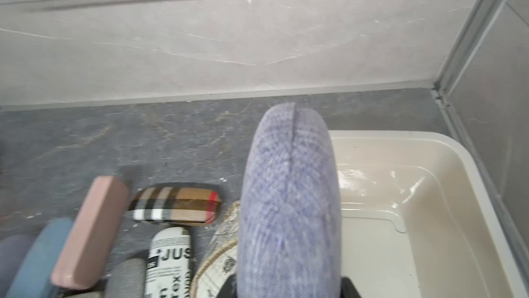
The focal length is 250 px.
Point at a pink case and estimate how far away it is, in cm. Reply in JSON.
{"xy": [77, 271], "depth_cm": 35.6}
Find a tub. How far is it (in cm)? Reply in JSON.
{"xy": [429, 265], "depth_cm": 34.3}
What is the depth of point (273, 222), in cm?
6.7
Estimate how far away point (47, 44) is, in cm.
54.1
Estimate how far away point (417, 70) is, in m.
0.584
